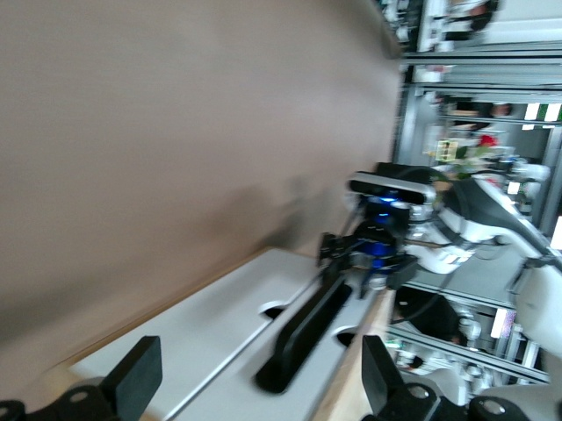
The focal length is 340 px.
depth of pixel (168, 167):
33.6 centimeters
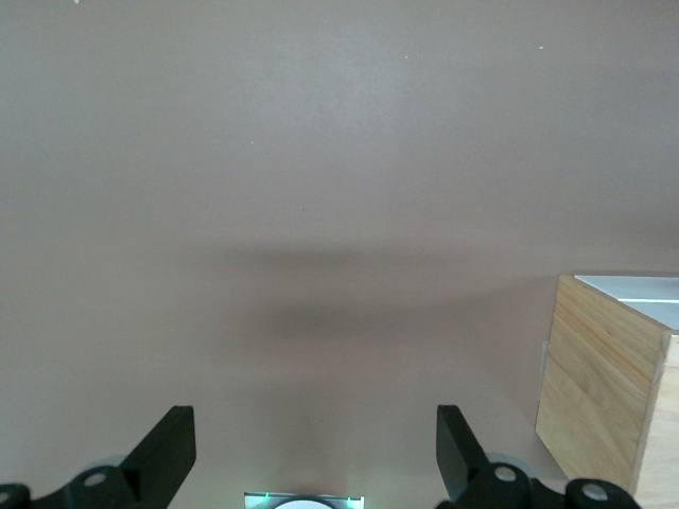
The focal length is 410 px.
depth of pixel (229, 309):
57.9 centimeters
